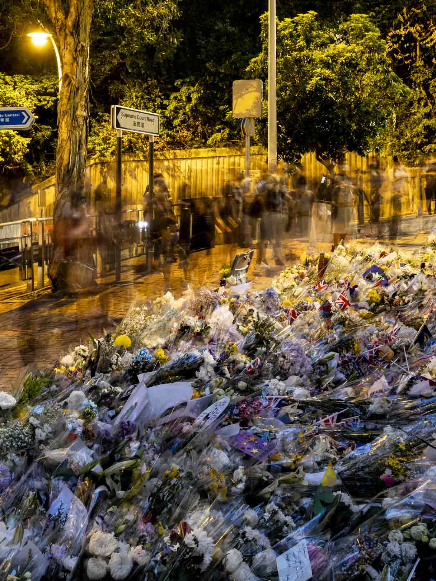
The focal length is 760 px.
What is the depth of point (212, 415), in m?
2.97
